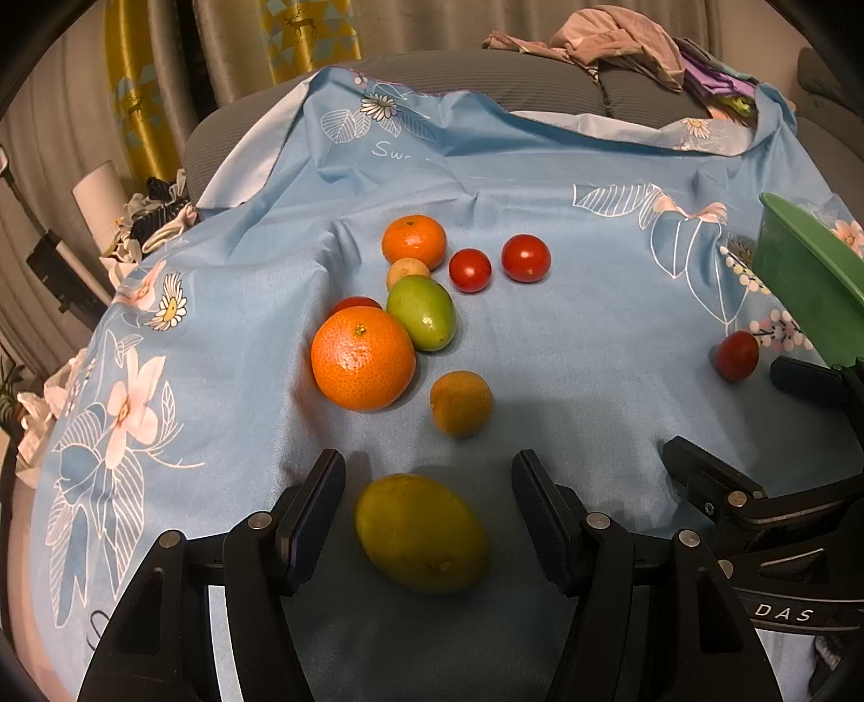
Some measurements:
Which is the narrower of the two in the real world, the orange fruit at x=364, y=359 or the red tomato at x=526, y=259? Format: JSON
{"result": "red tomato"}
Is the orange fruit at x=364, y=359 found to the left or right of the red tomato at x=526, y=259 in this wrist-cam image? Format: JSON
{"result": "left"}
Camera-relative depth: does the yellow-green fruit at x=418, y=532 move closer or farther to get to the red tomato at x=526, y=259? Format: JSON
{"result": "farther"}
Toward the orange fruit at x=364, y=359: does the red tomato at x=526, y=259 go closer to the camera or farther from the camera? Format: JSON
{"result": "closer"}
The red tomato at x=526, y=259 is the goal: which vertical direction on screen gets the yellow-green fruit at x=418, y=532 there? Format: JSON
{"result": "up"}
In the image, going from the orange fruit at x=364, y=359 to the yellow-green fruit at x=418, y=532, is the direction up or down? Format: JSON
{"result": "down"}
